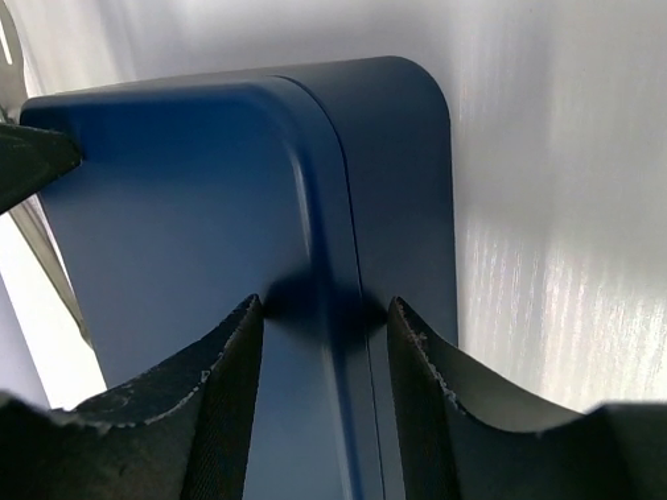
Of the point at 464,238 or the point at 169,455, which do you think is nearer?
the point at 169,455

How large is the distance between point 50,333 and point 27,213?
0.21 meters

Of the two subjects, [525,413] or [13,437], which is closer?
[13,437]

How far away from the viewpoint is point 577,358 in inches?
6.29

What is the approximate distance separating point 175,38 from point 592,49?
180 mm

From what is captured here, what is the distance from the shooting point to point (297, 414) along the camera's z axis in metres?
0.15

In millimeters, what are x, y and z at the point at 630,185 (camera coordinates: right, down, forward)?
(77, -17, 132)

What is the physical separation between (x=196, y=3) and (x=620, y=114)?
0.566 ft

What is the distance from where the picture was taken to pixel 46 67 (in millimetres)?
335

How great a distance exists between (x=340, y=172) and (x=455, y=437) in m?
0.07

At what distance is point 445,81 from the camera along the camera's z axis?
155 millimetres

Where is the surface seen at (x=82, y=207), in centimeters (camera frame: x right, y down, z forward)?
(-10.1, -1.7, 20.8)

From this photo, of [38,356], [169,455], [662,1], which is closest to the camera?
[169,455]

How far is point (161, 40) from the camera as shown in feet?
0.79

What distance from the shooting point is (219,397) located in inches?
3.47

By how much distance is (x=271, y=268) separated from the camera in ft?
0.45

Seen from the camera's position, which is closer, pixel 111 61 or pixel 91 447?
pixel 91 447

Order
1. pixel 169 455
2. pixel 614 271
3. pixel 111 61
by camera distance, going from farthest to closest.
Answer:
pixel 111 61
pixel 614 271
pixel 169 455

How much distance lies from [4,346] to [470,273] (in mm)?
719

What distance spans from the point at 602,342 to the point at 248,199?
0.364ft

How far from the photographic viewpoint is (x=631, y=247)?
0.450ft

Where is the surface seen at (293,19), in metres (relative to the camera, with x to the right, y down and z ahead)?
(-0.014, -0.083, 0.184)

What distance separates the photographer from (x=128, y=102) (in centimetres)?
15.7
